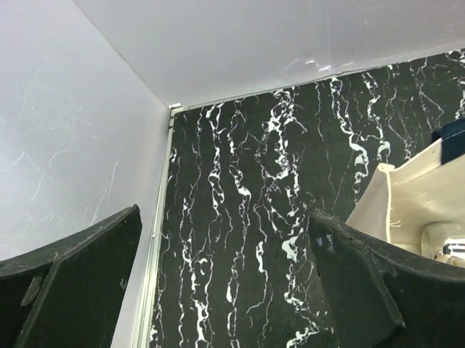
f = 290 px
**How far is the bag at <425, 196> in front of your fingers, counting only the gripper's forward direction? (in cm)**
9.7 cm

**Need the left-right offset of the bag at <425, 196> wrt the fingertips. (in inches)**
8.3 in to the right

